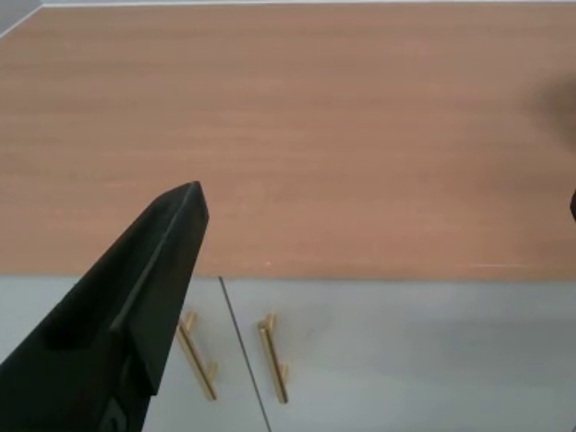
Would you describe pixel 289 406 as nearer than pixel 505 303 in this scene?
No

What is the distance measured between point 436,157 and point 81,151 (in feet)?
1.269

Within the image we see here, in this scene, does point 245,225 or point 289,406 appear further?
point 289,406

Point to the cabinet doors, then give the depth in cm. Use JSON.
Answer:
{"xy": [374, 364], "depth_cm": 54.2}

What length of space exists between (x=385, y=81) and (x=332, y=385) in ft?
1.278

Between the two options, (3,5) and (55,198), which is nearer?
(55,198)

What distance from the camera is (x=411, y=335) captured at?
0.485 metres

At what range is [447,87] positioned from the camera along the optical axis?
0.607 m

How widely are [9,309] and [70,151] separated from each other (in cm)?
17.5

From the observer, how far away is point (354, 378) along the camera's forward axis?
571mm

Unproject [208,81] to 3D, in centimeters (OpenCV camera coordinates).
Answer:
(-10.2, -17.8, 66.9)

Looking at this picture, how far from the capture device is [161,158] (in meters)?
0.545

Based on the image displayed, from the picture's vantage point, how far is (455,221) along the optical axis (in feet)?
1.409

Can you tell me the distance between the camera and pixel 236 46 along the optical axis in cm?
74.5

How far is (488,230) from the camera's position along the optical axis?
41.7 centimetres

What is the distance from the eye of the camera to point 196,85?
26.01 inches

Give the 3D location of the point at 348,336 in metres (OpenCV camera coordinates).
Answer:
(0.063, 0.123, 0.500)

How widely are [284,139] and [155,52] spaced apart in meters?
0.316
